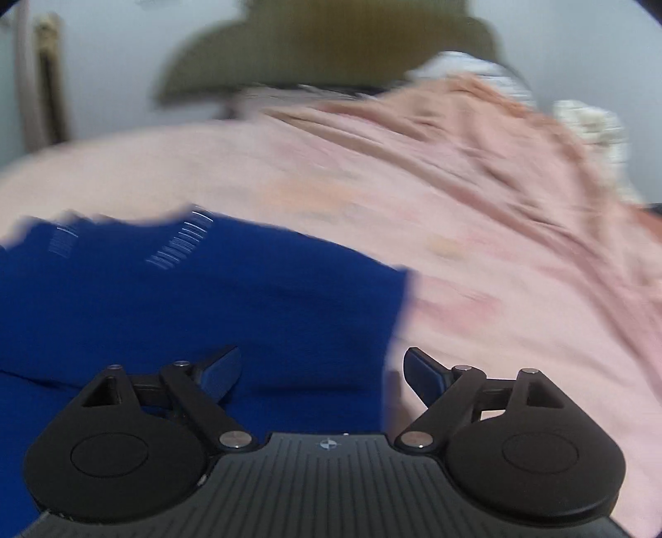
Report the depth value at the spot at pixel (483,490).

3.9 cm.

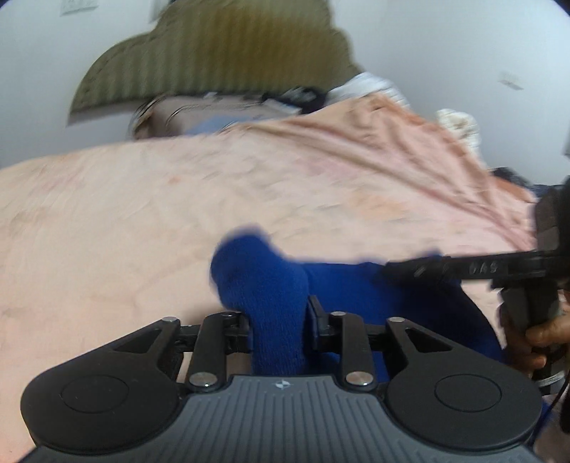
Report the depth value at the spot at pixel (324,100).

102.2 cm.

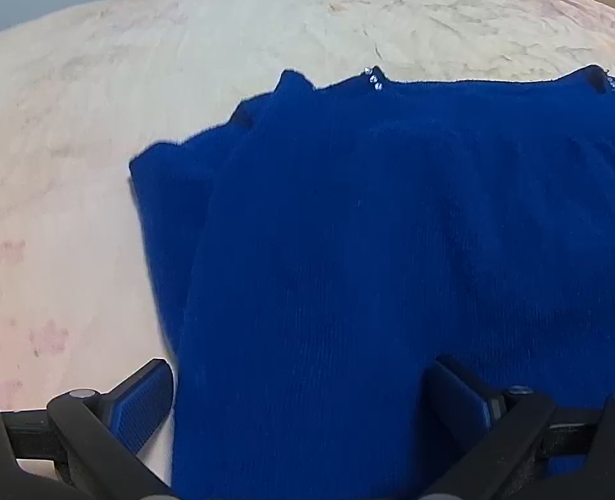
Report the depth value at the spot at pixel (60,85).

35.6 cm.

